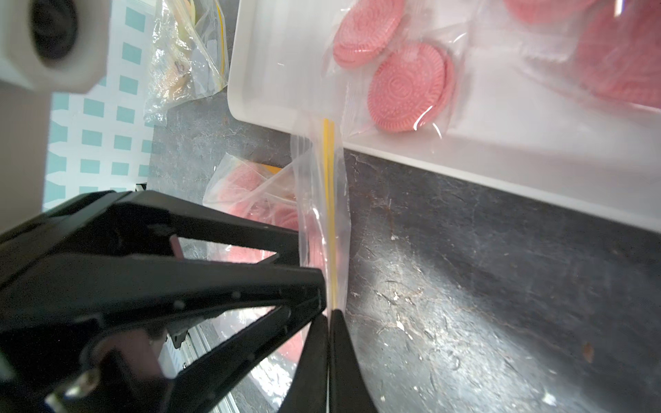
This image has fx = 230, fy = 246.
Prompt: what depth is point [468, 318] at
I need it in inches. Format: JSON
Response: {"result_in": 4.5}

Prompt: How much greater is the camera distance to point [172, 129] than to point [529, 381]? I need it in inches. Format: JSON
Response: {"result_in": 12.3}

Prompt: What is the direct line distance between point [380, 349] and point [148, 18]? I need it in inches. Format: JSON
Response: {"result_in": 27.0}

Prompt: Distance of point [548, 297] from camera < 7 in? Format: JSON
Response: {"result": true}

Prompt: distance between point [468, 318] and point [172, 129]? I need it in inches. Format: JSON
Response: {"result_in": 19.1}

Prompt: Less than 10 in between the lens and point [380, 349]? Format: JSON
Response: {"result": true}

